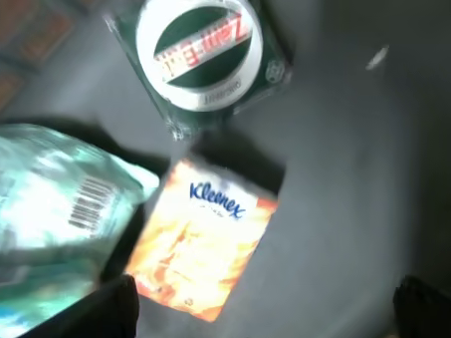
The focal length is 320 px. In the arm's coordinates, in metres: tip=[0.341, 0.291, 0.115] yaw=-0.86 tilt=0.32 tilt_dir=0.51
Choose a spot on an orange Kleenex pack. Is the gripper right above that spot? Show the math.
Orange Kleenex pack: at (203, 239)
Where the gripper would land: (253, 231)
Error right in the picture ≈ -0.025 m
Error up in the picture ≈ -0.004 m
Picture right, in the arm's axes = (cos(yaw), sin(yaw)) = (cos(-0.86), sin(-0.86)) = (0.652, -0.758)
Picture up, in the arm's axes = (-sin(yaw), cos(yaw)) = (0.758, 0.652)
Move = error right * picture right + error up * picture up = -0.025 * (0.652, -0.758) + (-0.004) * (0.758, 0.652) = (-0.019, 0.016) m
New position = tip + move = (0.341, 0.291) + (-0.019, 0.016) = (0.322, 0.307) m
Length of the move = sqrt((-0.019)^2 + 0.016^2) = 0.025 m
Lined up (within 0.02 m)? 0.025 >= 0.02, so no
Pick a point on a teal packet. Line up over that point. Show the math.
Teal packet: at (38, 213)
Where the gripper would land: (253, 231)
Error right in the picture ≈ -0.099 m
Error up in the picture ≈ 0.010 m
Picture right, in the arm's axes = (cos(yaw), sin(yaw)) = (cos(-0.86), sin(-0.86)) = (0.652, -0.758)
Picture up, in the arm's axes = (-sin(yaw), cos(yaw)) = (0.758, 0.652)
Move = error right * picture right + error up * picture up = -0.099 * (0.652, -0.758) + 0.010 * (0.758, 0.652) = (-0.057, 0.082) m
New position = tip + move = (0.341, 0.291) + (-0.057, 0.082) = (0.284, 0.373) m
Length of the move = sqrt((-0.057)^2 + 0.082^2) = 0.100 m
Lined up before moving (within 0.02 m)? 0.100 >= 0.02, so no
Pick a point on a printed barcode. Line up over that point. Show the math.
Printed barcode: at (91, 202)
Where the gripper would land: (253, 231)
Error right in the picture ≈ -0.078 m
Error up in the picture ≈ 0.014 m
Picture right, in the arm's axes = (cos(yaw), sin(yaw)) = (cos(-0.86), sin(-0.86)) = (0.652, -0.758)
Picture up, in the arm's axes = (-sin(yaw), cos(yaw)) = (0.758, 0.652)
Move = error right * picture right + error up * picture up = -0.078 * (0.652, -0.758) + 0.014 * (0.758, 0.652) = (-0.040, 0.068) m
New position = tip + move = (0.341, 0.291) + (-0.040, 0.068) = (0.301, 0.359) m
Length of the move = sqrt((-0.040)^2 + 0.068^2) = 0.079 m
Lined up before moving (within 0.02 m)? 0.079 >= 0.02, so no
